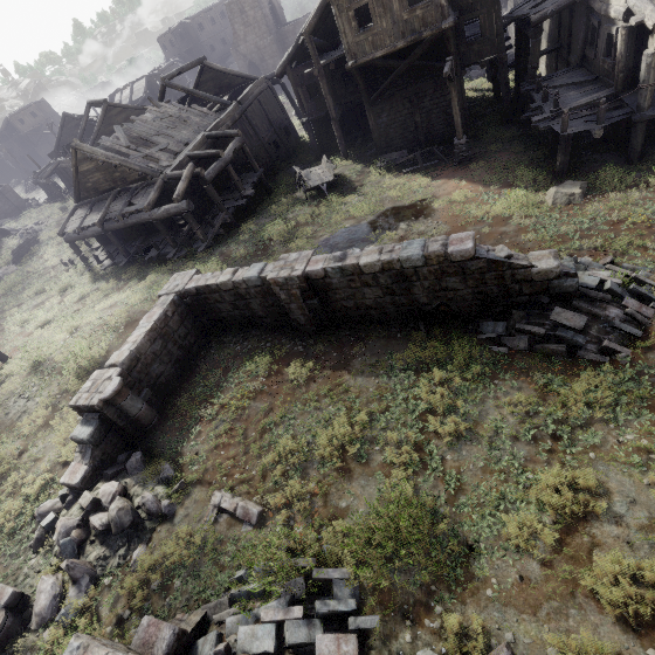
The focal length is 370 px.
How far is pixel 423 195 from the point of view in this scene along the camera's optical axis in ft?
58.8

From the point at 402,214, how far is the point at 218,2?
58385mm

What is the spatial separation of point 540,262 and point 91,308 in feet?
64.3

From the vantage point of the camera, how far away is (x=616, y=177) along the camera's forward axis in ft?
44.5

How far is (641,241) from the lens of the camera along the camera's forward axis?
1113cm

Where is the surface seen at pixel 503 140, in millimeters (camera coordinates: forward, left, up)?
(19719, -9273, 9889)

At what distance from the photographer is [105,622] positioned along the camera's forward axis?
7.86 m

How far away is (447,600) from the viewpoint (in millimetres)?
6436

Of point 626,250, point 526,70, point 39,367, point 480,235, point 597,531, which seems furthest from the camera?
point 526,70

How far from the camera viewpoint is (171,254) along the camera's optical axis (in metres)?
21.0

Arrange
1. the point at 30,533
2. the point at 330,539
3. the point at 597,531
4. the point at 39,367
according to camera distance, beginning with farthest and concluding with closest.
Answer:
the point at 39,367 → the point at 30,533 → the point at 330,539 → the point at 597,531

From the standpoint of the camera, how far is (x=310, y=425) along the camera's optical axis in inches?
391

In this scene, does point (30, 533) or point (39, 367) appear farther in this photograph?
point (39, 367)

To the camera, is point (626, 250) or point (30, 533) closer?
point (30, 533)

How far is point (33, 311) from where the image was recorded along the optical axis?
22532 millimetres

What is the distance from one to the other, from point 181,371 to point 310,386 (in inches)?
210

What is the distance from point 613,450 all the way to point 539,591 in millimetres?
2960

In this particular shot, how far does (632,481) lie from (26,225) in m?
42.5

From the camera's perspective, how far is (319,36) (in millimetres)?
25344

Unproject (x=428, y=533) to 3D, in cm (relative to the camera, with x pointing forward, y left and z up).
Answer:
(722, -189, -388)

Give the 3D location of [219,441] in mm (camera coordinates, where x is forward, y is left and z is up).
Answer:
(10499, 3043, -3173)

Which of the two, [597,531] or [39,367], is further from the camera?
[39,367]

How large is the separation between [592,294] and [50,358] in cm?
1954
